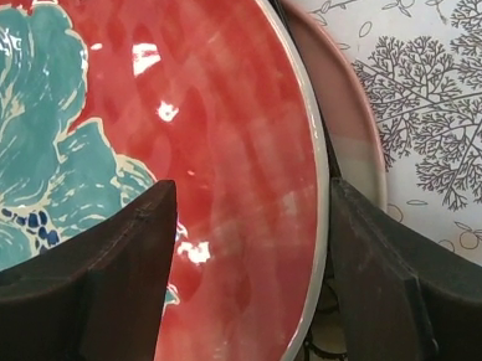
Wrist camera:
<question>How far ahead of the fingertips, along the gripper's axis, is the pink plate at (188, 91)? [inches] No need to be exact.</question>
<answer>The axial distance from the jaws to the pink plate at (188, 91) is 2 inches.</answer>
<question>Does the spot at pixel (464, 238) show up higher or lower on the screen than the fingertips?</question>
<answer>The spot at pixel (464, 238) is lower in the image.</answer>
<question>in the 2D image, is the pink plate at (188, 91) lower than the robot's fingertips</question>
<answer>No.</answer>
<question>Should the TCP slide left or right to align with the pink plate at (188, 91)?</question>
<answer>From the hand's current position, the pink plate at (188, 91) is to the left.</answer>
